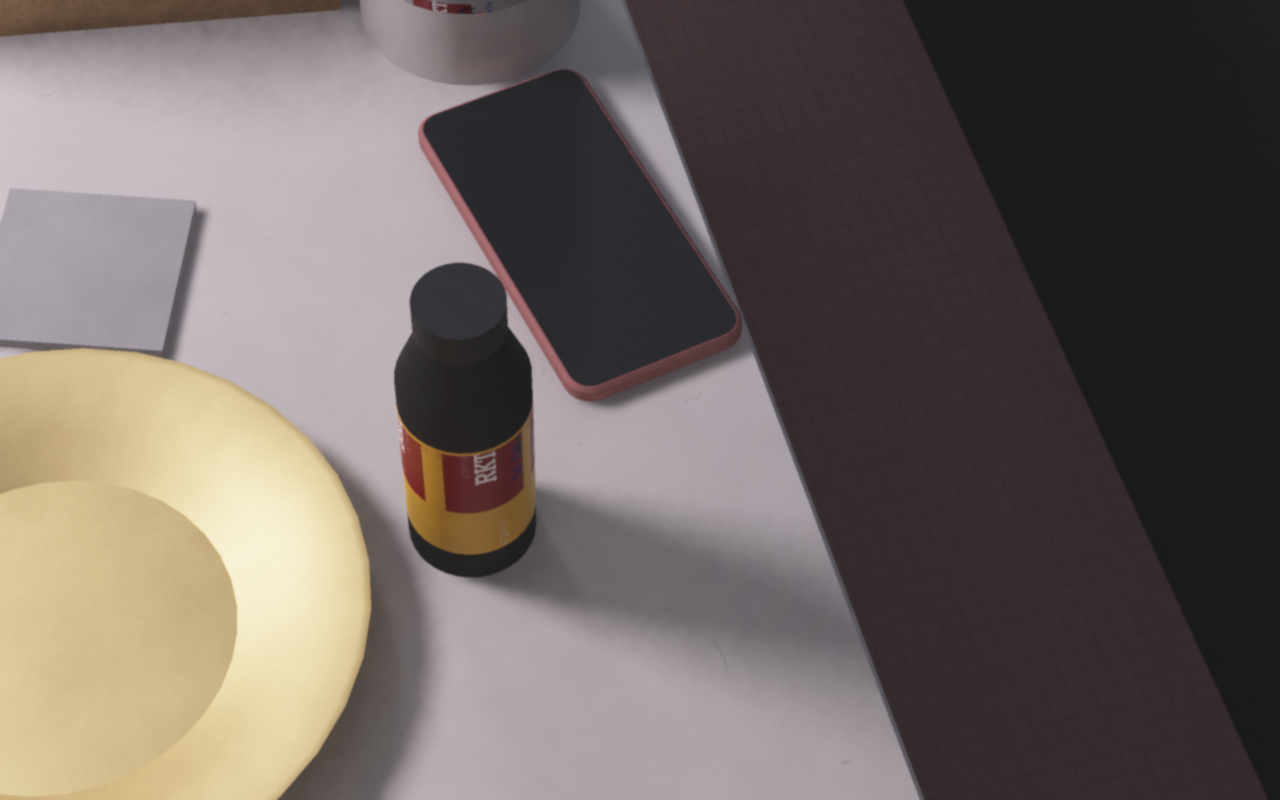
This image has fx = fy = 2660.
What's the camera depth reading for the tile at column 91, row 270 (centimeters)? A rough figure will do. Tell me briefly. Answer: The tile at column 91, row 270 sits about 98 centimeters away.
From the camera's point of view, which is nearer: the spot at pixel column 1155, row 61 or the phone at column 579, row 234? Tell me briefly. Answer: The phone at column 579, row 234, it seems.
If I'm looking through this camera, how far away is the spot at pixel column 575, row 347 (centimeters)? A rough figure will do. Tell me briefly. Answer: That's 96 centimeters.
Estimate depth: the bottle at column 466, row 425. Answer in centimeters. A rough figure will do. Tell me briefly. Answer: Roughly 84 centimeters from the viewpoint.
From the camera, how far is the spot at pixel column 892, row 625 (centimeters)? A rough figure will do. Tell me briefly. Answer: 161 centimeters from the camera.
